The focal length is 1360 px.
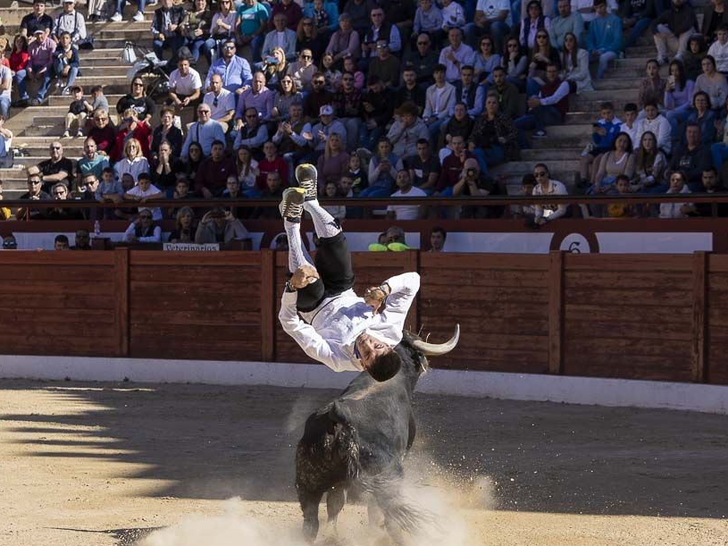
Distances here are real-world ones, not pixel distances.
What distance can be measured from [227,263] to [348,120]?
216 cm

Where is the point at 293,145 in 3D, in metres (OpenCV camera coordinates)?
(-0.75, -1.36, 14.58)

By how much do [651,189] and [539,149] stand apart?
206 cm

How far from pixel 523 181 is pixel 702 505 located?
5.83 metres

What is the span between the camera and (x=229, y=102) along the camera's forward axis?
16.2 metres

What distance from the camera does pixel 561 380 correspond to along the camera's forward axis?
12.0 metres

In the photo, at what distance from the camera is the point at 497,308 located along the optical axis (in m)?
12.5

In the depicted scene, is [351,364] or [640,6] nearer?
[351,364]

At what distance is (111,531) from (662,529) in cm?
276

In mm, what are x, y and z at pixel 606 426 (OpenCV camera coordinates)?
(1852, 1172, 10426)

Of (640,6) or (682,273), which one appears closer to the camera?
(682,273)

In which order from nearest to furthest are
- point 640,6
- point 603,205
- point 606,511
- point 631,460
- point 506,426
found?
point 606,511
point 631,460
point 506,426
point 603,205
point 640,6

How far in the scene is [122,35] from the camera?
765 inches

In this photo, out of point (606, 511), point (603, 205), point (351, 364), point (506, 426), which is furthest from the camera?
point (603, 205)

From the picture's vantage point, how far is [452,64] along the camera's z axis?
14737mm

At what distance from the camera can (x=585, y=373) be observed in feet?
39.4

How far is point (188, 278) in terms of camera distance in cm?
1388

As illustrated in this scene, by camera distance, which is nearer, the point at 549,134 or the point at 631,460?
the point at 631,460

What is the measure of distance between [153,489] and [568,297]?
5.24m

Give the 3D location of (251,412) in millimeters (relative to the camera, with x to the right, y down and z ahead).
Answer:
(-954, 1181, 11511)

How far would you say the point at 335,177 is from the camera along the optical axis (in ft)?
45.8

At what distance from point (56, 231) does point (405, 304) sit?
8883 millimetres

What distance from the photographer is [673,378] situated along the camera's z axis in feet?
37.7
